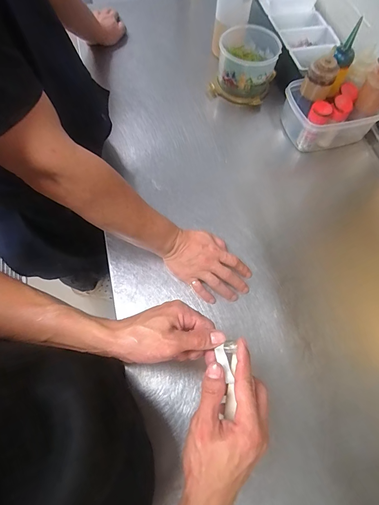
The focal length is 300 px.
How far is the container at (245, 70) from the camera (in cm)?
72.7
